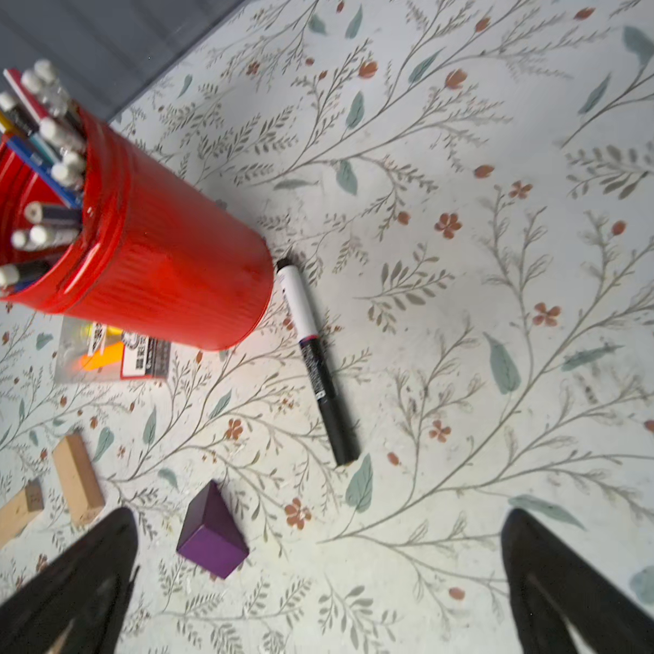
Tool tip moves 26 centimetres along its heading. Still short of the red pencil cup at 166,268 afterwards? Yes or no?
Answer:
no
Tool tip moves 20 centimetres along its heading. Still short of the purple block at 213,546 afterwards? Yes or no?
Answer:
no
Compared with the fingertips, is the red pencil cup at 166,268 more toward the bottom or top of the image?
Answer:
top
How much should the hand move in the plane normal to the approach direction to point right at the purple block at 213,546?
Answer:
0.070 metres left and 0.154 metres down
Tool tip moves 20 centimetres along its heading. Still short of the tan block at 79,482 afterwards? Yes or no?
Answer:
no
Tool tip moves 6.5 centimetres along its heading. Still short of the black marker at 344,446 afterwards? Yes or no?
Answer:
yes
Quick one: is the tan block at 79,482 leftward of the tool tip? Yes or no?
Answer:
yes
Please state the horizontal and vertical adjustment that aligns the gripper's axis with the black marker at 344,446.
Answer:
0.017 metres right and 0.084 metres down
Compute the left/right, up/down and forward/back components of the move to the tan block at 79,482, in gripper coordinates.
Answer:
0.211 metres left, 0.180 metres down and 0.170 metres forward
